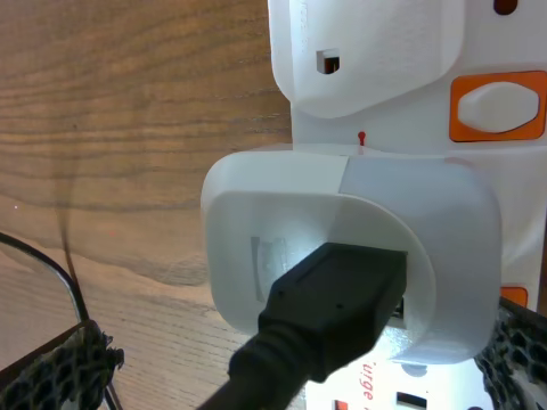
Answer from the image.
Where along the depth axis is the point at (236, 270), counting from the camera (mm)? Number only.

90

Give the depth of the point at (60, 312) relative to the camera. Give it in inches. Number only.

9.3

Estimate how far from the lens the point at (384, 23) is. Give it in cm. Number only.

8.8

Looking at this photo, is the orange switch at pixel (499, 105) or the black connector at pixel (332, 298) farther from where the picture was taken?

orange switch

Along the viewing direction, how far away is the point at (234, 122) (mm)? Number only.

146

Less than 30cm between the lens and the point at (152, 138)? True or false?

True.

